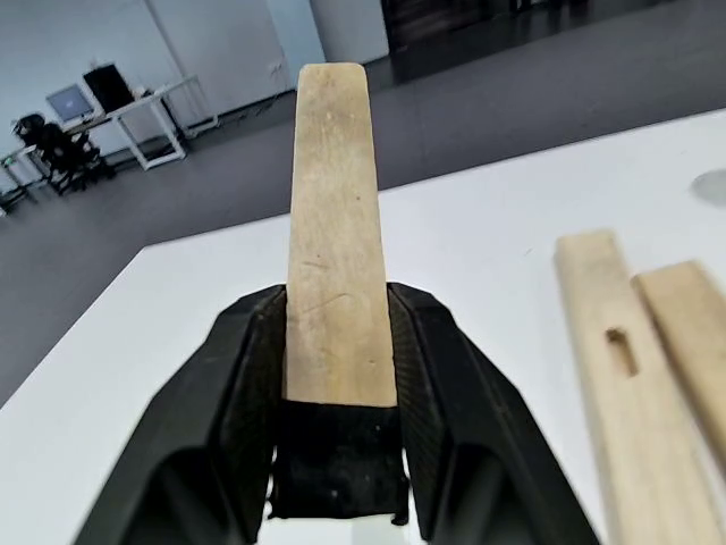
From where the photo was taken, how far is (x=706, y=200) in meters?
0.288

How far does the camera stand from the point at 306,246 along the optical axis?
0.340ft

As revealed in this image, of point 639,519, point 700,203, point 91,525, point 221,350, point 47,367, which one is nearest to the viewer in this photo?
point 91,525

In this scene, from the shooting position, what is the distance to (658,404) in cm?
16.9

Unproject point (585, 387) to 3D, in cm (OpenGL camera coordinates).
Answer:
(12.9, -5.8, -19.6)

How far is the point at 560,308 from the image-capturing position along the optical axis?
0.848 feet

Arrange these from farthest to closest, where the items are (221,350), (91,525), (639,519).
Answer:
(639,519) → (221,350) → (91,525)

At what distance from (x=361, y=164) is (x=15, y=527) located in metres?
0.388

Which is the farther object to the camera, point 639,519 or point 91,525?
point 639,519

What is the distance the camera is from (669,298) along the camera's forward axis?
0.211m

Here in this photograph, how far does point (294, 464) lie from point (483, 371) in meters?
0.048

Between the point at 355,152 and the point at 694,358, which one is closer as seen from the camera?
the point at 355,152

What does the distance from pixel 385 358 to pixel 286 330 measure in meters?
0.027

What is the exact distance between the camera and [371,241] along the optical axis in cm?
10.4

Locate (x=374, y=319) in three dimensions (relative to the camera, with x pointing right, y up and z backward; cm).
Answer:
(0.4, -0.9, -9.3)

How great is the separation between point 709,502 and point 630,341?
0.084 m

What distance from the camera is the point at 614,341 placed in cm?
20.1

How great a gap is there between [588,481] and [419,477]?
0.161 m

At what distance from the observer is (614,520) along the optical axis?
0.151m

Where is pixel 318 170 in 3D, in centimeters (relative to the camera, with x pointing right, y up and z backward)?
(-1.4, 3.9, -11.7)

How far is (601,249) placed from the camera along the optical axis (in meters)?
0.260

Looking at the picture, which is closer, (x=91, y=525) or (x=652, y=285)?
(x=91, y=525)
